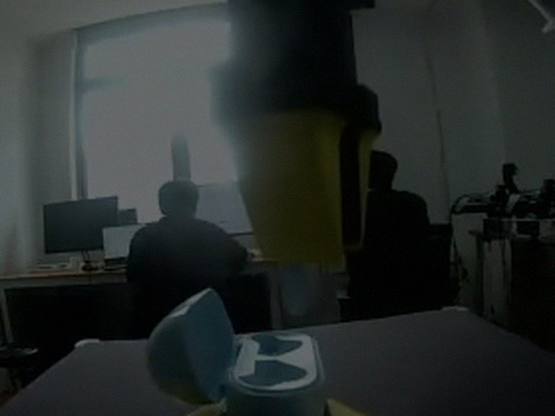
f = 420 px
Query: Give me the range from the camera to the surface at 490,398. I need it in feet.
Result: 1.1
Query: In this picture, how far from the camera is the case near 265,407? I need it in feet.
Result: 0.3
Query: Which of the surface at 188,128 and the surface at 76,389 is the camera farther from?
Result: surface at 188,128
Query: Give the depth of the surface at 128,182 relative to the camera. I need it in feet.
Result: 9.1
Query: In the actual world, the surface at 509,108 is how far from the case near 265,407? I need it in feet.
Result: 10.0
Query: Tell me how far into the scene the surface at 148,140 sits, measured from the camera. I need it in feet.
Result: 9.1
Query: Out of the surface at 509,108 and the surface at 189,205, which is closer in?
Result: surface at 189,205
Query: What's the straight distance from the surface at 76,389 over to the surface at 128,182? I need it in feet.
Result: 8.1
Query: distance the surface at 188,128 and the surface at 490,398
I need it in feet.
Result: 8.7
